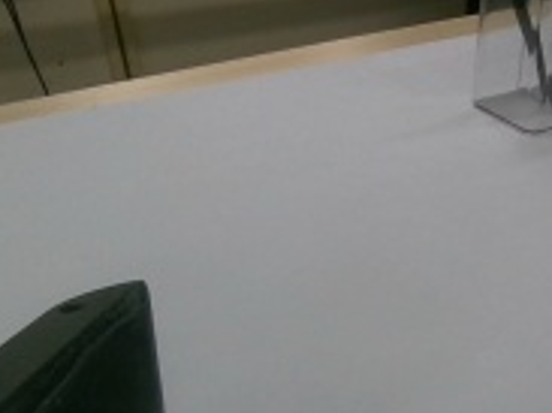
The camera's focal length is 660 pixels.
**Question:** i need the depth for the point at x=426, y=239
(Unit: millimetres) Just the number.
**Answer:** 287

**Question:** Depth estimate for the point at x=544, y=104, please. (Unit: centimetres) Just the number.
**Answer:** 35.7

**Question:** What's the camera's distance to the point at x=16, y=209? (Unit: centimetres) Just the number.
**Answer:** 33.3

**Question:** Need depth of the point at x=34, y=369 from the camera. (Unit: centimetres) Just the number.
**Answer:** 7.1

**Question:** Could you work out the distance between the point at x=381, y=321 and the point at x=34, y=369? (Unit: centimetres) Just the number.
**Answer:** 18.6

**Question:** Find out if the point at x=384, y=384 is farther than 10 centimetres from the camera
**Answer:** Yes.

